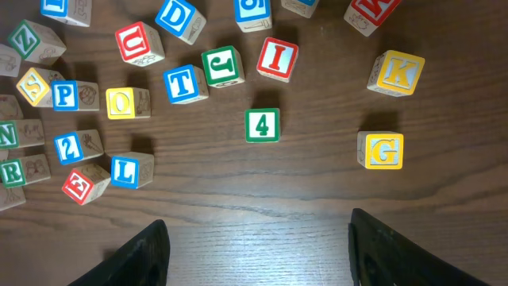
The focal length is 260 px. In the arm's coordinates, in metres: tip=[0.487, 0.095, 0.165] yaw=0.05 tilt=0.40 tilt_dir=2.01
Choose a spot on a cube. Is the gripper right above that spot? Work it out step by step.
Cube: at (138, 39)
Where the gripper would land: (278, 166)
Offset right in the image ≈ -0.130 m
Offset up in the image ≈ 0.121 m
Image right, in the arm's axes = (cos(yaw), sin(yaw)) = (cos(0.05), sin(0.05)) = (0.999, 0.050)
Image up, in the arm's axes = (-sin(yaw), cos(yaw)) = (-0.050, 0.999)
Move = offset right × image right + offset up × image up = -0.130 × (0.999, 0.050) + 0.121 × (-0.050, 0.999) = (-0.136, 0.114) m
Target = tip + move = (0.487, 0.095) + (-0.136, 0.114) = (0.351, 0.209) m
Distance to move = √((-0.136)² + 0.114²) = 0.177 m
Lined up (within 0.02 m)? 0.177 ≥ 0.02, so no
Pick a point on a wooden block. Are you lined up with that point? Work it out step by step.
Wooden block: at (379, 144)
Where the gripper would land: (278, 166)
Offset right in the image ≈ 0.086 m
Offset up in the image ≈ 0.027 m
Image right, in the arm's axes = (cos(yaw), sin(yaw)) = (cos(0.05), sin(0.05)) = (0.999, 0.050)
Image up, in the arm's axes = (-sin(yaw), cos(yaw)) = (-0.050, 0.999)
Move = offset right × image right + offset up × image up = 0.086 × (0.999, 0.050) + 0.027 × (-0.050, 0.999) = (0.085, 0.031) m
Target = tip + move = (0.487, 0.095) + (0.085, 0.031) = (0.572, 0.126) m
Distance to move = √(0.085² + 0.031²) = 0.090 m
Lined up (within 0.02 m)? 0.090 ≥ 0.02, so no
